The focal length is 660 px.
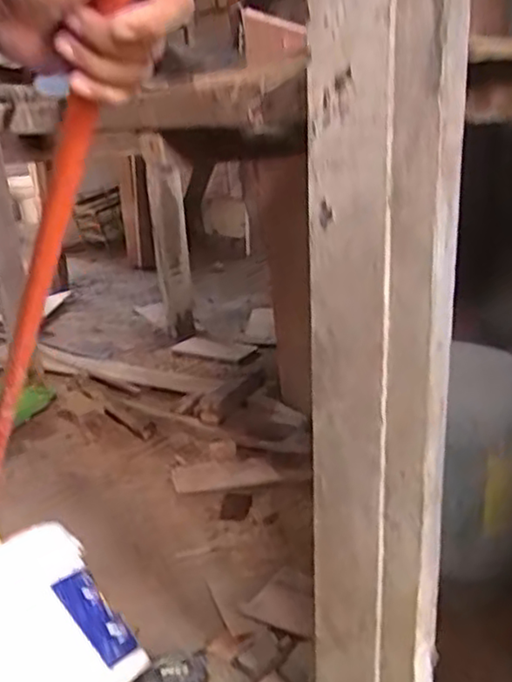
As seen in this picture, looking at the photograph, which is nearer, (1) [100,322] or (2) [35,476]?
(2) [35,476]

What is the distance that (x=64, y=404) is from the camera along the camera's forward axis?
63.11 inches

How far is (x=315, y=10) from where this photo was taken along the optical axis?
1.730 ft

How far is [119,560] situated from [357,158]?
0.79 meters

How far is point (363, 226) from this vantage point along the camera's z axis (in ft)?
1.75

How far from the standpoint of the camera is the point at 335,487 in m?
0.62

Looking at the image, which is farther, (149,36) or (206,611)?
(206,611)

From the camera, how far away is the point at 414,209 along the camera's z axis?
49.8 cm

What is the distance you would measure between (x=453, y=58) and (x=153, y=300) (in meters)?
2.00

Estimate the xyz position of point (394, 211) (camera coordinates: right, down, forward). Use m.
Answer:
(0.108, -0.100, 0.509)

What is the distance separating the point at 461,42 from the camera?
459mm

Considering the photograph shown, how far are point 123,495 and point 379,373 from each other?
0.81 metres

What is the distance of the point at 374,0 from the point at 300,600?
2.472 feet

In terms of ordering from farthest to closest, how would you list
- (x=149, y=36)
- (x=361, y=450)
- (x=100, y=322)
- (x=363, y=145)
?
(x=100, y=322) → (x=361, y=450) → (x=363, y=145) → (x=149, y=36)

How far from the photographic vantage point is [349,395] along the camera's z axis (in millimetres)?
583

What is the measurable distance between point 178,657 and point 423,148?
675mm

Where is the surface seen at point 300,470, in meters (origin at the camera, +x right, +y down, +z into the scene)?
(0.087, 0.249, 1.243)

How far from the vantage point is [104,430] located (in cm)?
147.8

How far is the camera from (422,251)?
50.2 cm

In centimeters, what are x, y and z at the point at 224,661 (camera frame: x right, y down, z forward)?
(-4.1, 41.7, 84.1)

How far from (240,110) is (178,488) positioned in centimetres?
77.6

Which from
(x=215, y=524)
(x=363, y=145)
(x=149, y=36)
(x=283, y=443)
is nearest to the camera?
(x=149, y=36)

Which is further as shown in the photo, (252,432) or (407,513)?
(252,432)
